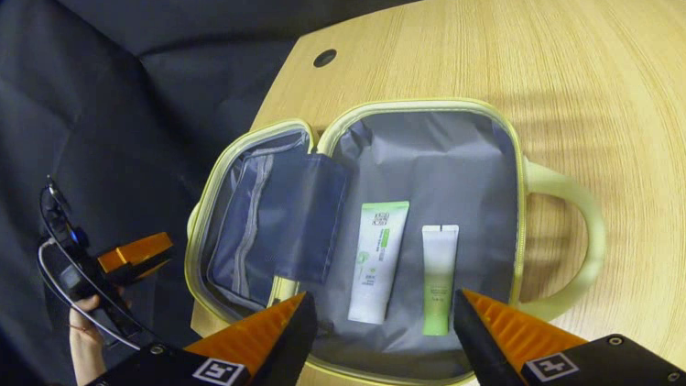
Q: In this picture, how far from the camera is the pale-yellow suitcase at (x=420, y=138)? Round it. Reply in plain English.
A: 12 inches from the camera.
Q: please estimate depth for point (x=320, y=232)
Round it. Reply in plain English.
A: Looks like 12 inches.
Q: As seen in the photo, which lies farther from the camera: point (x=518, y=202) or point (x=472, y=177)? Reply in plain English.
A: Point (x=472, y=177) is farther.
